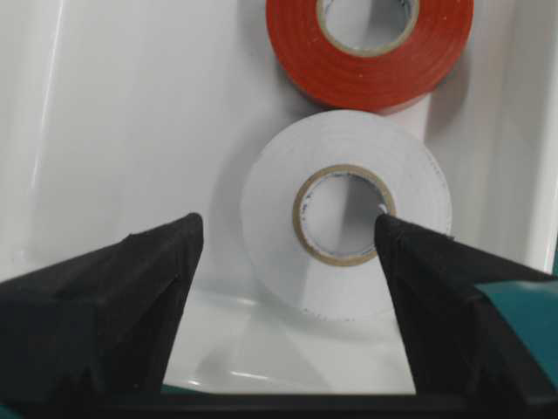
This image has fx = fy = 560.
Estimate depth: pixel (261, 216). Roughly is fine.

around 20 cm

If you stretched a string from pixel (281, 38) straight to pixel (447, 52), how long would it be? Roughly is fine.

around 6 cm

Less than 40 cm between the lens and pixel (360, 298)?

yes

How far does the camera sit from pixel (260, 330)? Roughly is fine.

around 22 cm

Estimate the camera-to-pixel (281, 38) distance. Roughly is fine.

around 20 cm

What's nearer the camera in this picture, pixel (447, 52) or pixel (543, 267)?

pixel (543, 267)

